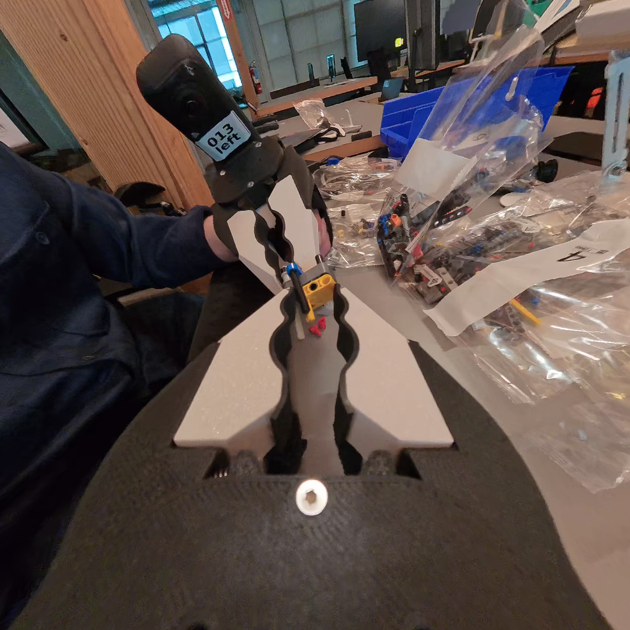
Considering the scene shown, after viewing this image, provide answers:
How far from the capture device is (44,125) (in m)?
2.56

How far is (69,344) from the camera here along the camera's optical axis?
0.990 feet

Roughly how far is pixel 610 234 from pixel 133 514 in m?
0.34

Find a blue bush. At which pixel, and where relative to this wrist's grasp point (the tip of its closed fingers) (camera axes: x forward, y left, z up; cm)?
[293,269], offset (0.5, 1.3, 1.2)

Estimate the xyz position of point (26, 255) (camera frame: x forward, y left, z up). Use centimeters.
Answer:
(27.3, 29.8, 6.2)

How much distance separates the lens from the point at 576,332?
20.1 centimetres

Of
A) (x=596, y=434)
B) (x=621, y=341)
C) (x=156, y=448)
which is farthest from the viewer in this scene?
(x=621, y=341)

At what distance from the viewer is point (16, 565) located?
0.865 feet

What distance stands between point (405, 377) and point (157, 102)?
22.1 cm

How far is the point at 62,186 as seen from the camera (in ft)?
1.11

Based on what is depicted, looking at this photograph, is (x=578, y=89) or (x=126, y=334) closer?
(x=126, y=334)

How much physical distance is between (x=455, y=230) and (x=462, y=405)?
0.30 metres

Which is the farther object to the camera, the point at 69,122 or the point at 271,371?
the point at 69,122

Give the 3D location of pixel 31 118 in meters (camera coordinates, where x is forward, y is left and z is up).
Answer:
(2.522, 2.710, 1.871)

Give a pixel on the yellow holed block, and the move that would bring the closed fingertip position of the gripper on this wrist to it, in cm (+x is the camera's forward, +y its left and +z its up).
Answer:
(318, 288), offset (-0.8, -0.2, 0.0)

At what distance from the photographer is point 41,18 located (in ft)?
1.50

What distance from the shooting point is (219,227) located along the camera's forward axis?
0.22m

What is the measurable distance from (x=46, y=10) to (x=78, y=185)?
1.270 feet

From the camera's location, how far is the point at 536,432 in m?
0.17
